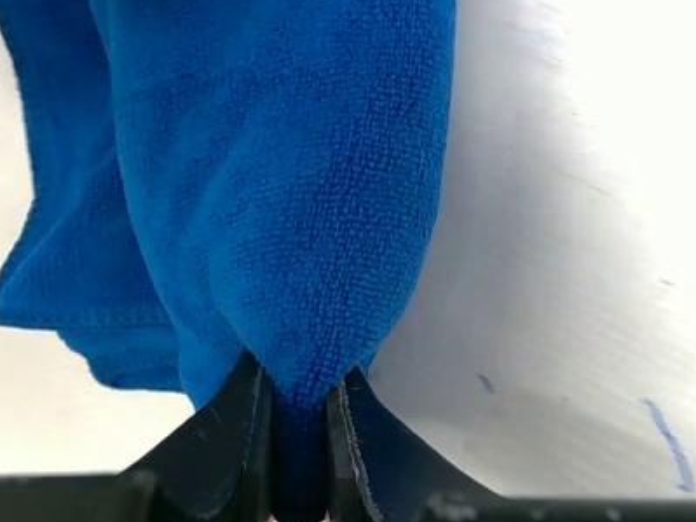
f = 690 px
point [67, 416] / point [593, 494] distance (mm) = 168
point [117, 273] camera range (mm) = 176
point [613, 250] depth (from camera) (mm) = 163
